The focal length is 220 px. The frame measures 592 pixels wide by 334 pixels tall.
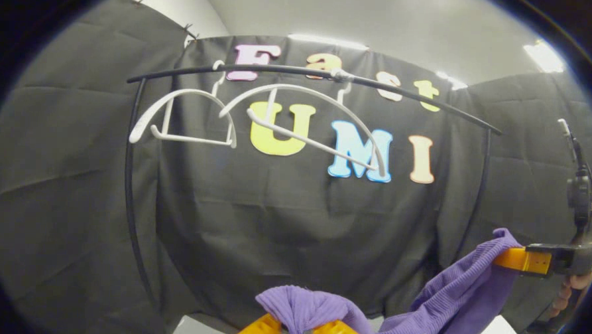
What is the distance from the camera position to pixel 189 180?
3.070 feet

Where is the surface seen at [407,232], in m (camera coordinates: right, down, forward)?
(0.615, 0.381, 0.985)

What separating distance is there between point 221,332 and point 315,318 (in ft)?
4.505

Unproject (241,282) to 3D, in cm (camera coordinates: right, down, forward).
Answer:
(-27.2, 64.1, 87.2)

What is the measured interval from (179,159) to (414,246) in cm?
139.3

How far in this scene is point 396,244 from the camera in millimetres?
961

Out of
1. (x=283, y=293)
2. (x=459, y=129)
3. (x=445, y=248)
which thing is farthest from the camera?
(x=459, y=129)

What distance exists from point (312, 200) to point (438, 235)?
76.9 centimetres

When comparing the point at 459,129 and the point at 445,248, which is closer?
the point at 445,248

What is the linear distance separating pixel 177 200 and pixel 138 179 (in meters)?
0.239

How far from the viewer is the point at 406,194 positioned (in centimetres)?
100.8

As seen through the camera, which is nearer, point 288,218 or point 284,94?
point 288,218

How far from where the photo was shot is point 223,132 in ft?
3.389

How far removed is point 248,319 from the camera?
87.8 cm

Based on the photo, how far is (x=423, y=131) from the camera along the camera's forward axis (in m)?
1.083

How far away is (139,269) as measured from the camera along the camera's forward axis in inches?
16.45

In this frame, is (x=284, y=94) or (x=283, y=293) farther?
(x=284, y=94)

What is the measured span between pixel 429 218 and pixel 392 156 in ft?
1.543

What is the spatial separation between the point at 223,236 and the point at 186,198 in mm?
281

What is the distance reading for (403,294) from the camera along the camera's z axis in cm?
99.1

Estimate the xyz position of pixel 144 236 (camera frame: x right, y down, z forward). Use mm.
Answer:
(-746, 349, 781)

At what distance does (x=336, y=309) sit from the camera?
103 millimetres

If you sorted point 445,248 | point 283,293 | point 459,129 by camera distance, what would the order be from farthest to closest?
point 459,129
point 445,248
point 283,293
